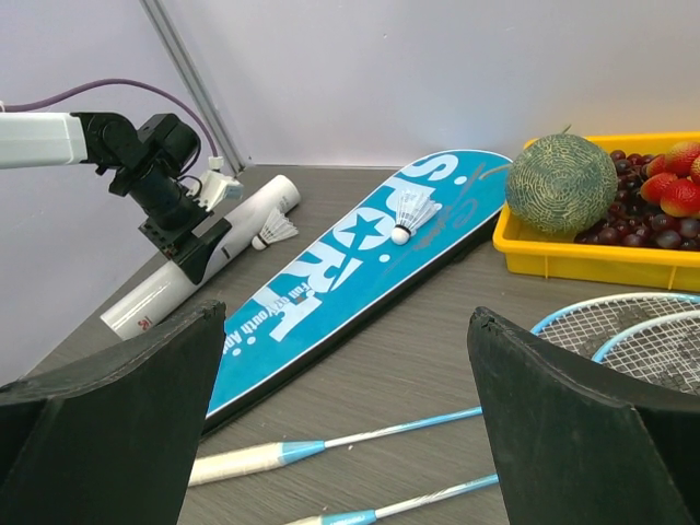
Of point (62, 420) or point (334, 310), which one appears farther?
point (334, 310)

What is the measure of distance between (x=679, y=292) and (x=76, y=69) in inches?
38.67

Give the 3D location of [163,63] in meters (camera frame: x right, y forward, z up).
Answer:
(-0.398, 0.898, 0.419)

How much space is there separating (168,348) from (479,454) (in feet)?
1.233

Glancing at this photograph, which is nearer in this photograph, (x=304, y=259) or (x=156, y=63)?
(x=304, y=259)

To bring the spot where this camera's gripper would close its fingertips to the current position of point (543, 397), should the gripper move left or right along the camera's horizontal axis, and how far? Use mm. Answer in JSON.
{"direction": "right", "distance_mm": 44}

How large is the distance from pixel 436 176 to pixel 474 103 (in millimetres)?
131

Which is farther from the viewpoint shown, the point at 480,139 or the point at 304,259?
the point at 480,139

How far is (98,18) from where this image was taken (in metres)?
0.783

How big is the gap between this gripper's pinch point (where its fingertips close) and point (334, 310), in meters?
0.428

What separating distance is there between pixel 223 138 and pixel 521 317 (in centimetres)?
82.3

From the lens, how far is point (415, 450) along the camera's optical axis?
423 millimetres

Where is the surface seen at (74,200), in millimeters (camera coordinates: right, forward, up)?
(-518, 794, 115)

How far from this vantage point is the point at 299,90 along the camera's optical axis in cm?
84.5

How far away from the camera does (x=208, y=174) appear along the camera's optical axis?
2.176ft

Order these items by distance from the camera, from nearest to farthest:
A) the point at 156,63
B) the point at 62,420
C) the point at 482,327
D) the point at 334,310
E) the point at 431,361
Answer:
the point at 62,420 → the point at 482,327 → the point at 431,361 → the point at 334,310 → the point at 156,63

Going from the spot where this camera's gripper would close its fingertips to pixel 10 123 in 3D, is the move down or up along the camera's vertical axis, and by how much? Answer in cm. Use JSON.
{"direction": "up", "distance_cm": 15.7}

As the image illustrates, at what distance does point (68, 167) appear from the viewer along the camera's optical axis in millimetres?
776

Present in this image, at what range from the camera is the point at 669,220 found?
0.450 metres

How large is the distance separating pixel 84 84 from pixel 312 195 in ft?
1.516

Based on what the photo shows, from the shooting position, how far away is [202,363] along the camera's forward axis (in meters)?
0.129

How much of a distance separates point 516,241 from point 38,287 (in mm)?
806

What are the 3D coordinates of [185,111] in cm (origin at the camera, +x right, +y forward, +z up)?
(-37.3, 95.4, 33.9)

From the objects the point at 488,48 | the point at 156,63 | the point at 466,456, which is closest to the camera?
the point at 466,456

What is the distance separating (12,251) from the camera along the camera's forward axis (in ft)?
2.377

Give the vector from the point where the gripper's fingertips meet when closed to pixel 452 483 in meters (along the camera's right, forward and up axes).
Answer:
(0.095, 0.241, -0.186)

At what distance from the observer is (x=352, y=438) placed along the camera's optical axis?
44.6 cm
